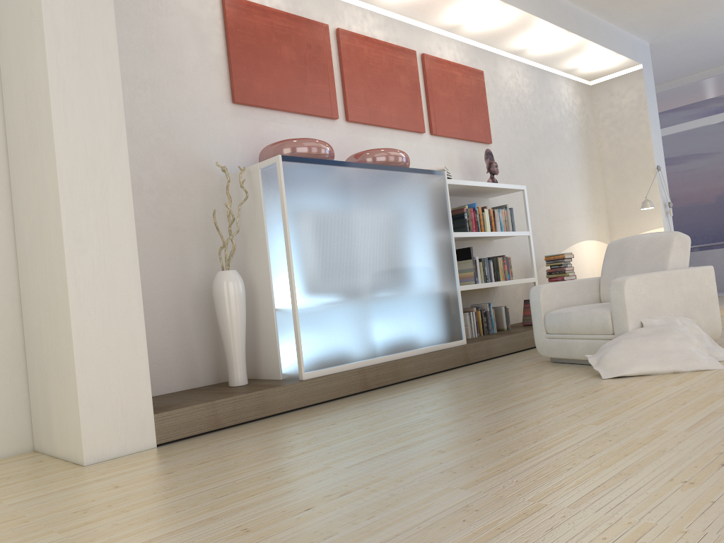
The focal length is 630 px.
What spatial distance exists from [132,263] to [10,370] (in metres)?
0.95

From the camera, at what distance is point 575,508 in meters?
1.69

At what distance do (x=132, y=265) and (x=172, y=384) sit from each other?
112 centimetres

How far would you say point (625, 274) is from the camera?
15.0 ft

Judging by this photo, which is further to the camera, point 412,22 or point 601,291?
point 412,22

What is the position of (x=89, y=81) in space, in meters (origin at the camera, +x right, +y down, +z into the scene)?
(-1.33, -0.93, 3.07)

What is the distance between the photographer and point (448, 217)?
4996 mm

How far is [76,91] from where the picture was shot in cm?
302

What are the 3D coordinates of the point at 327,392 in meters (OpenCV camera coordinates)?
(-0.21, 0.75, 3.90)

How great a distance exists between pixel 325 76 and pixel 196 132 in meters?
1.35

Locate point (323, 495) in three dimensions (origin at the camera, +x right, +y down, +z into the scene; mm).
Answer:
(-126, 730, 2044)

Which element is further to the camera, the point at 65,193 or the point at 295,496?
the point at 65,193

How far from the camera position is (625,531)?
4.93ft

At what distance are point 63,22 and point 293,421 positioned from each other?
2.30 meters

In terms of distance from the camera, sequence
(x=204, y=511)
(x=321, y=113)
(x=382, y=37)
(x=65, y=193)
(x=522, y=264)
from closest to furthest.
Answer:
(x=204, y=511)
(x=65, y=193)
(x=321, y=113)
(x=382, y=37)
(x=522, y=264)

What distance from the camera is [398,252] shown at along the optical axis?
179 inches

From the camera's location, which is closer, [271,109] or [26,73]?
[26,73]

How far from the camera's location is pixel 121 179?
3.13 meters

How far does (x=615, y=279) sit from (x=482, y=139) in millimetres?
3006

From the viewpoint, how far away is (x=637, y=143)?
8.25m

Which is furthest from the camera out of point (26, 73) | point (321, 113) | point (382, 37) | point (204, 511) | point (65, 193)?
point (382, 37)

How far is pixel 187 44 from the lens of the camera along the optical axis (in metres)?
4.29

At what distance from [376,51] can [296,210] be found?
2.35m
